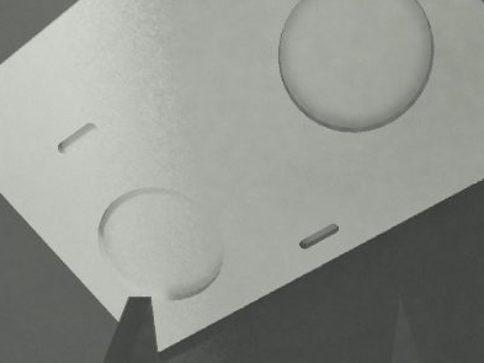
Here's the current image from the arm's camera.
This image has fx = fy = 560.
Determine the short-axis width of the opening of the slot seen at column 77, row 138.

about 0.5 cm

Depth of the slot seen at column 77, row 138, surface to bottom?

about 0.4 cm

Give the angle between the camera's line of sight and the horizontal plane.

about 67 deg

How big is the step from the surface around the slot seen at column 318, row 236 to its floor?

about 0.4 cm

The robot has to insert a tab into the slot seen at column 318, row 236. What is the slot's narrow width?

about 0.4 cm

